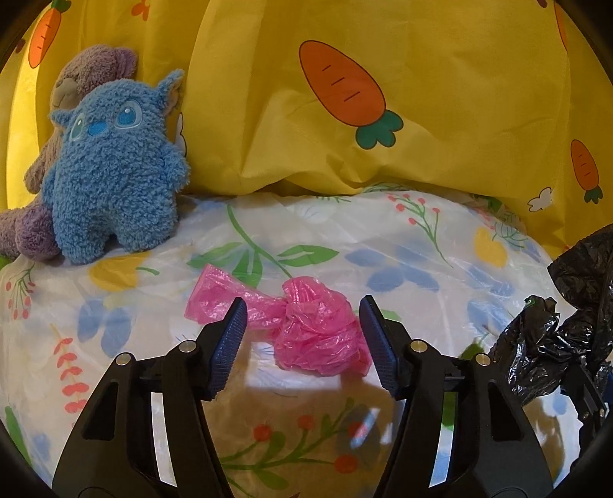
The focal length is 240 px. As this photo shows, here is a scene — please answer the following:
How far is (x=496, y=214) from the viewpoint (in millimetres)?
291

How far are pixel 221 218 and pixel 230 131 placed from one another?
0.313 ft

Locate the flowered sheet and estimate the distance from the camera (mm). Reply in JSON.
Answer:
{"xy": [422, 245], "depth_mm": 236}

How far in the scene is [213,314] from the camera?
0.122 m

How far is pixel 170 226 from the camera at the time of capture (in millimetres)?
218

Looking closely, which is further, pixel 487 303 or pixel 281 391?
pixel 487 303

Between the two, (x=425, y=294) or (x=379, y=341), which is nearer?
(x=379, y=341)

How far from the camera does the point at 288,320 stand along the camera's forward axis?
0.117 metres

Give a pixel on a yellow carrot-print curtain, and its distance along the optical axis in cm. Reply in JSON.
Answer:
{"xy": [422, 115], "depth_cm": 23.1}

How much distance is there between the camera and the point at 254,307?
0.403ft

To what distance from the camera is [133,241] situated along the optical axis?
197mm

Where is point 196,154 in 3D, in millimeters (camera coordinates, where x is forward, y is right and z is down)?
(215, -112, -94)

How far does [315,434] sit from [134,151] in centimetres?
27.0

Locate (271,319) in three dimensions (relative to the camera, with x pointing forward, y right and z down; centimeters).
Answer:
(12.1, -1.7, 4.1)

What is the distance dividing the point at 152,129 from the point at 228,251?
153 millimetres

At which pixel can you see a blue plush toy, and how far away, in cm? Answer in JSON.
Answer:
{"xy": [110, 184], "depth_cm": 15.9}

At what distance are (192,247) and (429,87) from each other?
32.1cm

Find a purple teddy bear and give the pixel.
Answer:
[76,77]

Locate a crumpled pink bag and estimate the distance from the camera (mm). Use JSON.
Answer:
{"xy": [307, 326], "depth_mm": 114}

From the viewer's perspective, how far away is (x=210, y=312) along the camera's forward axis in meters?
0.122

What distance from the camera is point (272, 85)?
0.200 metres

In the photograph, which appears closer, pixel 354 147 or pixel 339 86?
pixel 339 86
